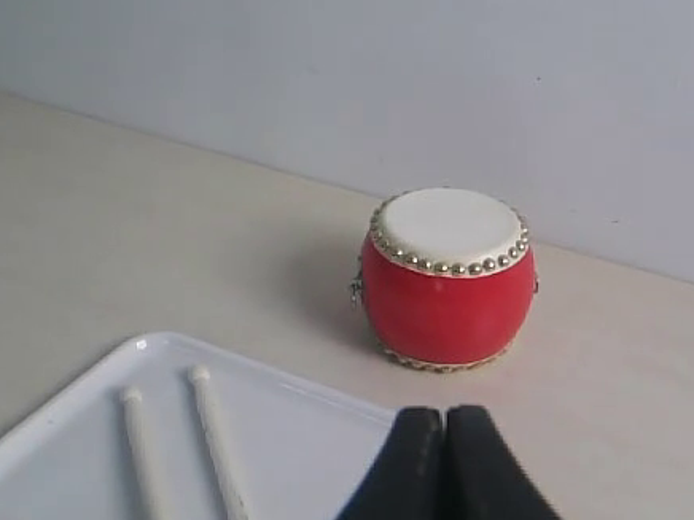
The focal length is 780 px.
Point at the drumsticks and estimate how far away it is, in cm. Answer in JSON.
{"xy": [226, 481], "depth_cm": 48.9}
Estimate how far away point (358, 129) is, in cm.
77.7
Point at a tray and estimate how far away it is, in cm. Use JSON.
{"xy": [42, 477], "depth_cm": 48.7}
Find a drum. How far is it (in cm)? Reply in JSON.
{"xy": [449, 280], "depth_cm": 53.5}
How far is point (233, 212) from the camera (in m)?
0.765
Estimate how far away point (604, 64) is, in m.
0.642
